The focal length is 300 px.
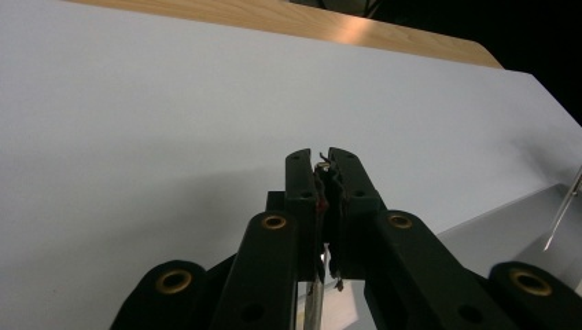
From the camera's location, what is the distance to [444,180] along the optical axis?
215 millimetres

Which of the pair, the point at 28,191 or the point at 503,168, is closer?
the point at 28,191

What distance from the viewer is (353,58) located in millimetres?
256

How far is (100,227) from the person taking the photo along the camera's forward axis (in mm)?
108

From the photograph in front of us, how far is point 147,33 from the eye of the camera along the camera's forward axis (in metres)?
0.170

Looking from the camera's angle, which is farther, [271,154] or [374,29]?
[374,29]

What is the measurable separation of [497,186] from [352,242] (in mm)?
226

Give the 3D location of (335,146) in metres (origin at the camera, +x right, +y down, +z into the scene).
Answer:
(0.028, -0.012, 0.186)

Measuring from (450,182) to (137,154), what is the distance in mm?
204

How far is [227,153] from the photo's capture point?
148 mm

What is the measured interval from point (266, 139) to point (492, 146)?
0.233m

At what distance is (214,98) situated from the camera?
0.165 meters

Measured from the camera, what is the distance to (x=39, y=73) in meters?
0.129

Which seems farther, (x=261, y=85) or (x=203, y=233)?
(x=261, y=85)

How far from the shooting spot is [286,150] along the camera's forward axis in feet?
0.546

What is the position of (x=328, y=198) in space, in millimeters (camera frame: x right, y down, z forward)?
(11, 10, 87)

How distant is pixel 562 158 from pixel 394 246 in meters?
0.403
